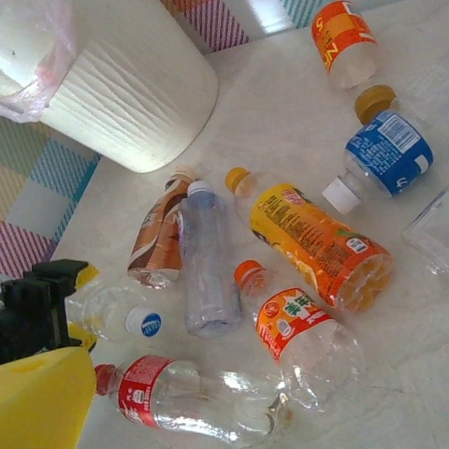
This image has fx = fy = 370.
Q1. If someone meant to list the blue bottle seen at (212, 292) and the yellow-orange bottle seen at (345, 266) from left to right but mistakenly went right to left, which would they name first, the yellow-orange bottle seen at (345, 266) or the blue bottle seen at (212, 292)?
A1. the yellow-orange bottle

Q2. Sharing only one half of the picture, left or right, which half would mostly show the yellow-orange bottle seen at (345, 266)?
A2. right

